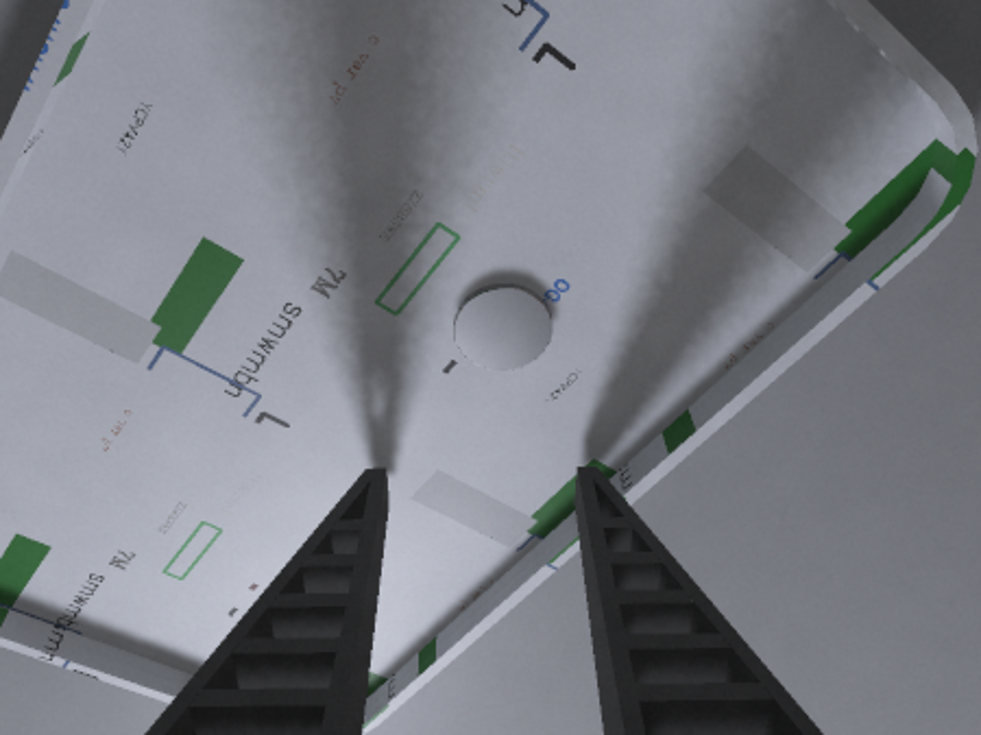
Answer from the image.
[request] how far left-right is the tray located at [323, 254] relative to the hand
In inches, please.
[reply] Left by 1.1 inches
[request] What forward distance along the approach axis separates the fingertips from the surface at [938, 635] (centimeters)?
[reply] 1.5 centimeters
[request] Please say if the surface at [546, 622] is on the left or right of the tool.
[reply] Right
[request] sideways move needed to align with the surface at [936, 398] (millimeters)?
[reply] Right by 96 millimeters
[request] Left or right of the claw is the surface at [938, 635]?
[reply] Right
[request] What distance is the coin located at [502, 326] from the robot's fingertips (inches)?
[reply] 1.5 inches
